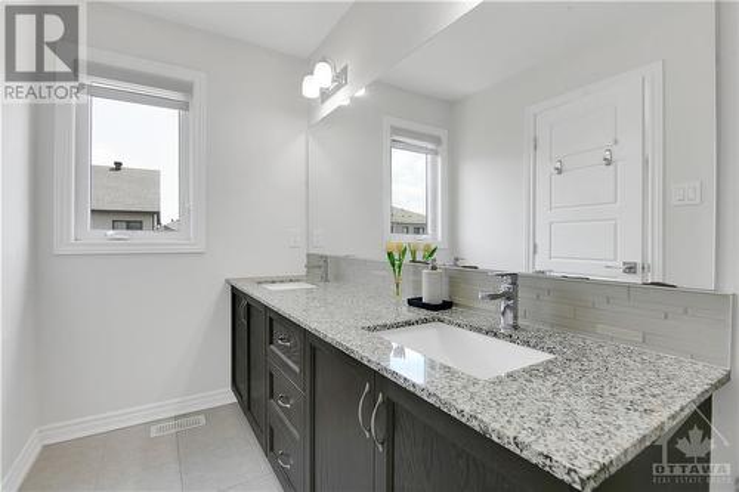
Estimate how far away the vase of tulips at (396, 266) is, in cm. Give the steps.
Edge pixels: (396, 241), (396, 295)
Actual span ≈ 27.1 cm
Span in pixels = 295 - 241 = 54 px
Focal length ≈ 350 px
Distance = focal length * actual span / span in pixels = 350 * 27.1 / 54 = 175.6 cm
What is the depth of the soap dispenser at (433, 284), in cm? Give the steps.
Edge pixels: (432, 259), (432, 305)
Actual span ≈ 19.4 cm
Span in pixels = 305 - 259 = 46 px
Distance = focal length * actual span / span in pixels = 350 * 19.4 / 46 = 147.6 cm
